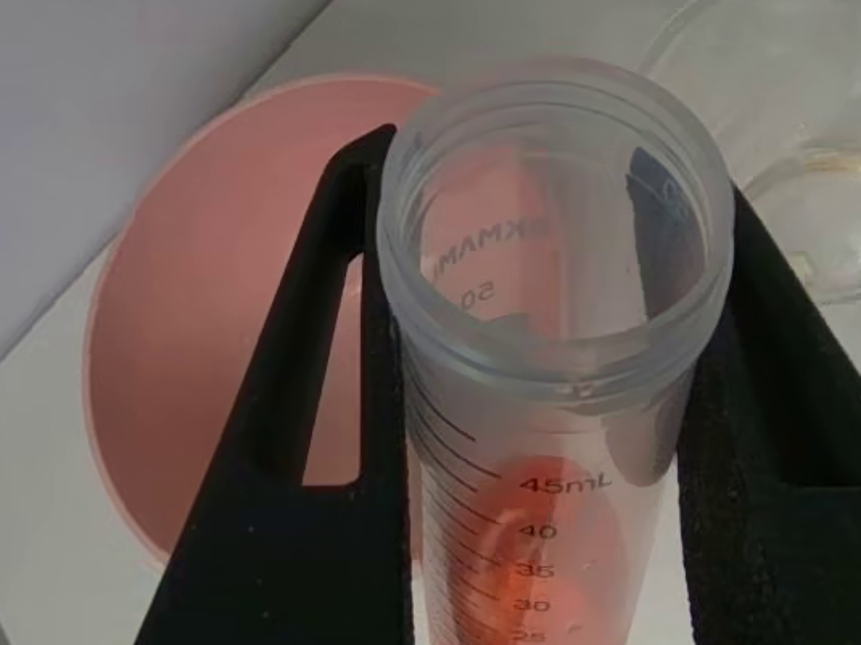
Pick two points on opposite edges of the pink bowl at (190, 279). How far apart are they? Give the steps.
Physical size ≈ 13.0 cm
Opposite edges: (101, 469), (326, 77)
Size in the image = √((326 − 101)² + (469 − 77)²) = 452 px
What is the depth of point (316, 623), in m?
0.068
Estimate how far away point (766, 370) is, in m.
0.092
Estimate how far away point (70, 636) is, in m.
0.370
